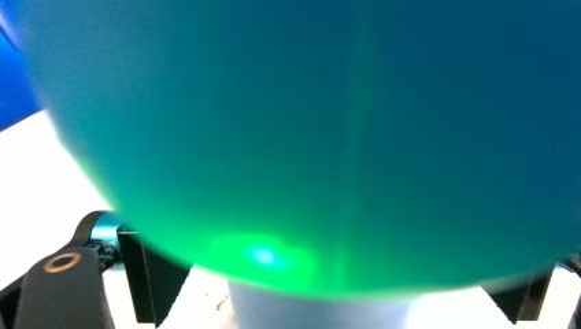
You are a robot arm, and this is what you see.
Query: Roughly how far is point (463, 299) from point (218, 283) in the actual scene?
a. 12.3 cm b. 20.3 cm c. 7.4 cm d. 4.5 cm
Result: a
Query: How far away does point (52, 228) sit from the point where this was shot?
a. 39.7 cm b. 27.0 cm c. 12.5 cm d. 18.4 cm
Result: d
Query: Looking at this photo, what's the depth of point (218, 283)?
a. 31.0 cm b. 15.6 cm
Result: b
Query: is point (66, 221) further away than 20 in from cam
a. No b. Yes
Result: a
